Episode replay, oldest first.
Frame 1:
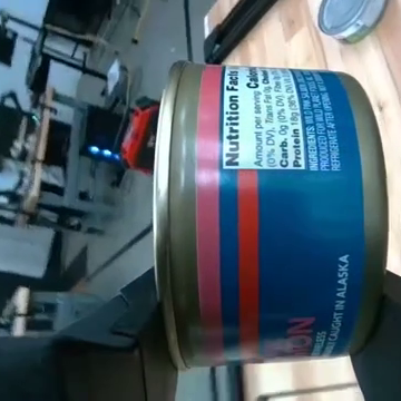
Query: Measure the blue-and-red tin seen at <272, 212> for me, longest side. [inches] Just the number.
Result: 2.6
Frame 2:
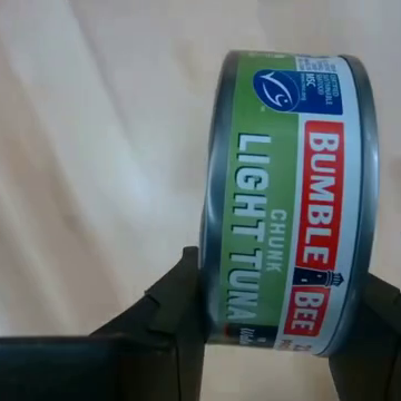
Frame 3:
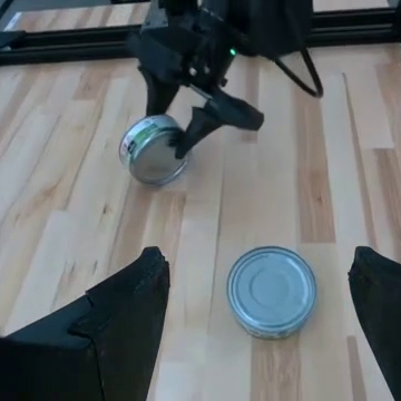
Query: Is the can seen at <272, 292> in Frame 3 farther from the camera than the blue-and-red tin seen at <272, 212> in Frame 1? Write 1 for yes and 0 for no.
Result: 1
